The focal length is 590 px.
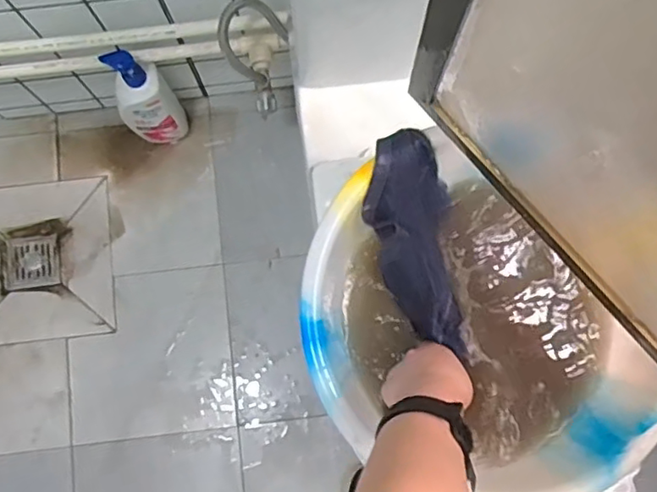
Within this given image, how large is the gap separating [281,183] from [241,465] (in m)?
0.53

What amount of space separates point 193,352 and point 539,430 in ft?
2.14

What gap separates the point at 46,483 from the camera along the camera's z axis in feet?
3.56

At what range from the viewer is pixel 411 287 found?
0.60 meters

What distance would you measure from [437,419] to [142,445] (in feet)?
2.57

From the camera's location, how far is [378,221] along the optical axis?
0.57 m

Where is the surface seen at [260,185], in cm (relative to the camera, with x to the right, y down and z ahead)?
(-13.4, -11.9, 115.5)

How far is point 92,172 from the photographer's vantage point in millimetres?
1124

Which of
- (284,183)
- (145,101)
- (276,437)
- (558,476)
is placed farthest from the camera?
(284,183)

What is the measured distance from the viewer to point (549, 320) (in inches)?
24.42

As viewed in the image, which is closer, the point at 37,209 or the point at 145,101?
the point at 145,101

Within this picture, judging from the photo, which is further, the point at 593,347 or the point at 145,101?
the point at 145,101

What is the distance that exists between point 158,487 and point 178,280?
36.6 centimetres

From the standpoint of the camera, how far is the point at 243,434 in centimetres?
105.6

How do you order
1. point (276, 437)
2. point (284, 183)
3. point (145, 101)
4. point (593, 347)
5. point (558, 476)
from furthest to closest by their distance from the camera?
point (284, 183)
point (276, 437)
point (145, 101)
point (593, 347)
point (558, 476)

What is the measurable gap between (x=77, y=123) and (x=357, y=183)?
2.557 feet

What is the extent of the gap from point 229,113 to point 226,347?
45.1 centimetres

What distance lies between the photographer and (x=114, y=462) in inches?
40.61

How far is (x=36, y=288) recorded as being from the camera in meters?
1.08

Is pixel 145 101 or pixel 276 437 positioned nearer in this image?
pixel 145 101

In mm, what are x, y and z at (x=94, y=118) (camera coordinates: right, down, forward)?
(-448, -244, 1124)

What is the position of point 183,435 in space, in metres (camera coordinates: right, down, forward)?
(-0.260, 0.340, 1.049)

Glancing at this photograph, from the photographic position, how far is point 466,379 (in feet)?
1.68
